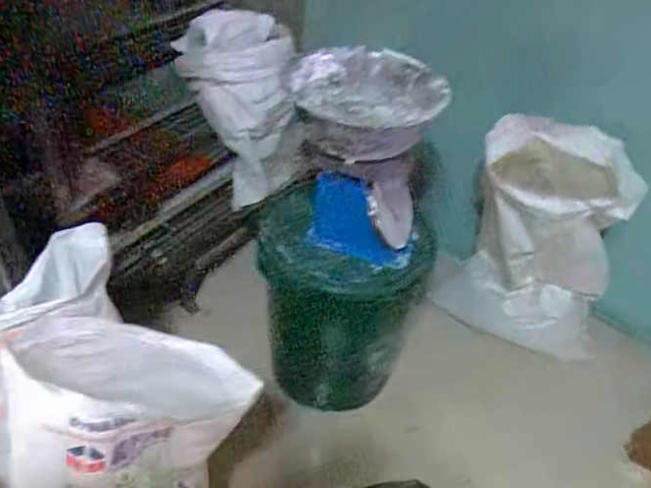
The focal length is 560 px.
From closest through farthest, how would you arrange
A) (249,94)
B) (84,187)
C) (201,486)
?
1. (201,486)
2. (249,94)
3. (84,187)

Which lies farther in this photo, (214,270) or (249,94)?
(214,270)

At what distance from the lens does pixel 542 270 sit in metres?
1.68

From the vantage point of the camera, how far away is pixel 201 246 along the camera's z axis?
2037mm

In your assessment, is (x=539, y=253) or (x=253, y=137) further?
(x=253, y=137)

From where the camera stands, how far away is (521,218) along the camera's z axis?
1.56 meters

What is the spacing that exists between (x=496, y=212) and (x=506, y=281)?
0.26m

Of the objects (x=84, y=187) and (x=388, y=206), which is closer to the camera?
(x=388, y=206)

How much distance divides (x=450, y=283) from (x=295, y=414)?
0.70 metres

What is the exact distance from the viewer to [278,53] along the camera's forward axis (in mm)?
1752

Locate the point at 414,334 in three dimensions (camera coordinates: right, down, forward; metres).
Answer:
(0.321, 0.327, 2.017)

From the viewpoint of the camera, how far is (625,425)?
1737 millimetres

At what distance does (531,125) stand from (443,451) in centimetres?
110.9

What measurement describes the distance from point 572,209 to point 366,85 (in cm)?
59.2

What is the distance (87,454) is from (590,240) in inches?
53.70

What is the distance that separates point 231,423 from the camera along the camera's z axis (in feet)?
3.46

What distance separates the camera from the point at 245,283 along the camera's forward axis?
1918 mm

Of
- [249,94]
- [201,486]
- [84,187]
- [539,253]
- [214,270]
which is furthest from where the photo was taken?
[84,187]

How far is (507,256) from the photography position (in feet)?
5.39

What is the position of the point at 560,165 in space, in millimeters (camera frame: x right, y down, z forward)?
(681, -226, 1612)

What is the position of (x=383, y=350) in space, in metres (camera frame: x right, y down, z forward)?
(0.184, 0.339, 1.764)

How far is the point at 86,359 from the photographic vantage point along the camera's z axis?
974mm

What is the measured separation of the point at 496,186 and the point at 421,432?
91.2 cm
